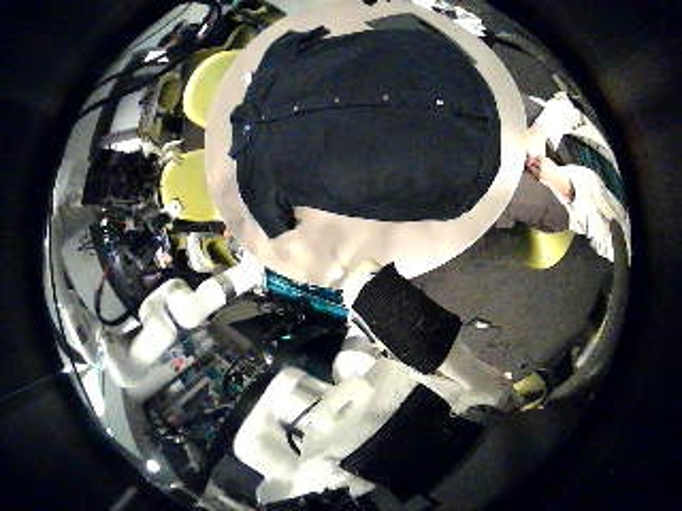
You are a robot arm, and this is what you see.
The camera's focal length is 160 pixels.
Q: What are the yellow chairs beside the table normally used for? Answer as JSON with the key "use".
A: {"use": "sitting"}
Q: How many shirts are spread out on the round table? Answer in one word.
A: One
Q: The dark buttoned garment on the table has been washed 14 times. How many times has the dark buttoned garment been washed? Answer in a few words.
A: 14 times
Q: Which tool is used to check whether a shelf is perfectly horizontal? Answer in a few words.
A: A spirit level
Q: Work out whether point 393,239 or point 214,141 is the more distant one.
A: point 214,141
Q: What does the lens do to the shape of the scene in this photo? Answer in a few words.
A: Strong circular fisheye distortion
Q: For this image, determine the depth of the round table at 374,252. Give it in inches.
A: 12.1 in
